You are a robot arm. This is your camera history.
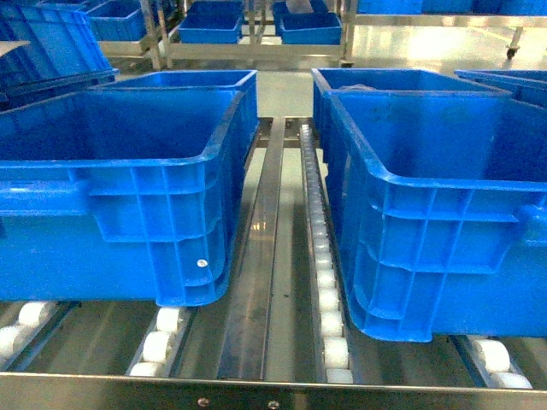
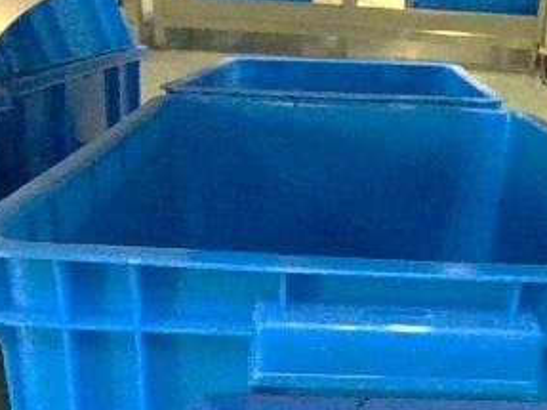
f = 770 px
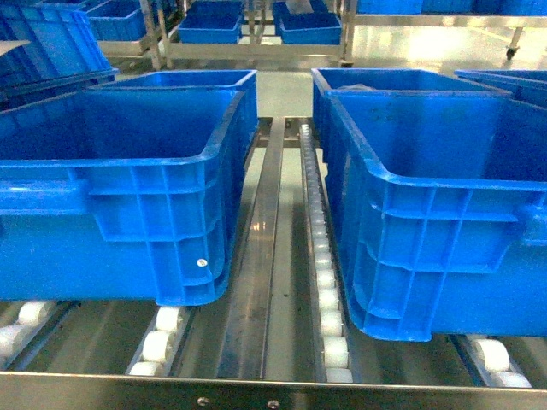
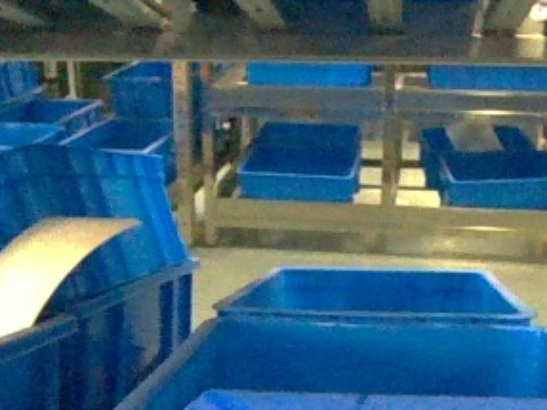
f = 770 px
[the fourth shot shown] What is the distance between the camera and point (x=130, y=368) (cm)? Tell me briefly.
90.3 cm from the camera.
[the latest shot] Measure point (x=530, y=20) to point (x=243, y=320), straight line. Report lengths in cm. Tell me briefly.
It's about 59.4 cm.
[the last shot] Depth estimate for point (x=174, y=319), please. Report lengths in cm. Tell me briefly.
Roughly 106.1 cm from the viewpoint.
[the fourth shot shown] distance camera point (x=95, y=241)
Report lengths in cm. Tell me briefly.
The depth is 71.3 cm.
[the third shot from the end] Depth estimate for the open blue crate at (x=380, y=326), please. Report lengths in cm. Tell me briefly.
I'd say 26.0 cm.
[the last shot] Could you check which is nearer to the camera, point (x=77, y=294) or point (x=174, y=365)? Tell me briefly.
It looks like point (x=174, y=365) is nearer.
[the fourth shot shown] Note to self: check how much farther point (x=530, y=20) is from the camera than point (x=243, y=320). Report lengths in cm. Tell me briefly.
Depth difference is 31.1 cm.
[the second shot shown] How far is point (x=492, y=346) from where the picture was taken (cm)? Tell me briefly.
Depth: 25.9 cm.
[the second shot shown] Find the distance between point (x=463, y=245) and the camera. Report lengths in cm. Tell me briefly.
About 68.3 cm.
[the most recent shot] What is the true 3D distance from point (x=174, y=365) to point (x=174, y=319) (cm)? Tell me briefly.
53.5 cm
